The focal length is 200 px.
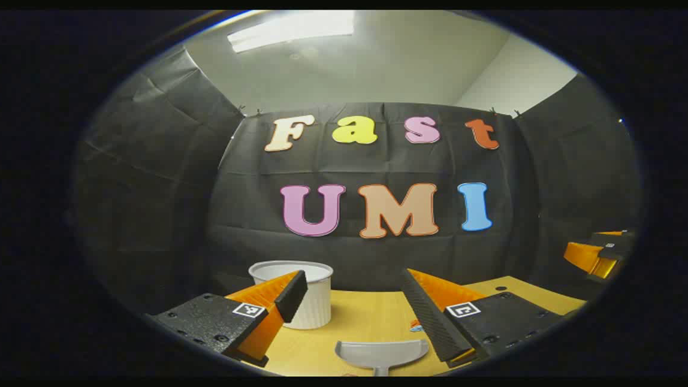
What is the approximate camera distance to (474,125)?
58.8 centimetres

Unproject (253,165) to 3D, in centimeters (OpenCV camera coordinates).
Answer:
(-35.3, -12.5, 67.4)

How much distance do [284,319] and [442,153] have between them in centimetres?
68.1

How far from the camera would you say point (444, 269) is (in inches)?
20.60

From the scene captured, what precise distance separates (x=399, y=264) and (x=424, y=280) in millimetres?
501

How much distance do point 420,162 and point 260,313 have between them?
2.088 ft

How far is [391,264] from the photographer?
551 mm

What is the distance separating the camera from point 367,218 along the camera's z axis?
1.915 feet

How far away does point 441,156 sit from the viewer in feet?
1.93

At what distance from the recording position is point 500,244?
0.49 m

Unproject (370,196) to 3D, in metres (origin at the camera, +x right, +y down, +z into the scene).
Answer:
(0.082, 0.010, 0.593)

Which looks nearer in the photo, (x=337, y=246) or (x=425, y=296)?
(x=425, y=296)

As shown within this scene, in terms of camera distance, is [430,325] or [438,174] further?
[438,174]

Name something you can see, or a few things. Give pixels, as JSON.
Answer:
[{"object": "black cloth wall", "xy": [153, 175]}, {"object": "wooden worktop", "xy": [362, 322]}]

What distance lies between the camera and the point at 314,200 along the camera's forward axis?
617 mm

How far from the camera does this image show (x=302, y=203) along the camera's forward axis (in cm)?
62.0

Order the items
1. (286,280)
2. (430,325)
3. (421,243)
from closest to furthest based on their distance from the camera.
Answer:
(430,325) → (286,280) → (421,243)

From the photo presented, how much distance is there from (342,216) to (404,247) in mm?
227
